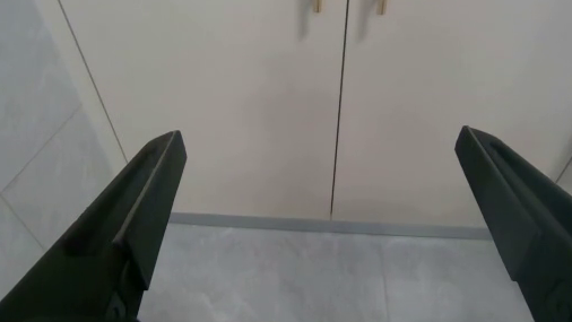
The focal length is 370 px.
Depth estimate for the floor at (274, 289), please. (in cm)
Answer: 76.9 cm
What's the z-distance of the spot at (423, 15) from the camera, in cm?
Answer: 47.5 cm
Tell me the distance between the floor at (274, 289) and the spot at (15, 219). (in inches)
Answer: 18.6 in
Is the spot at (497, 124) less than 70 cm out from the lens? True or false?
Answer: True
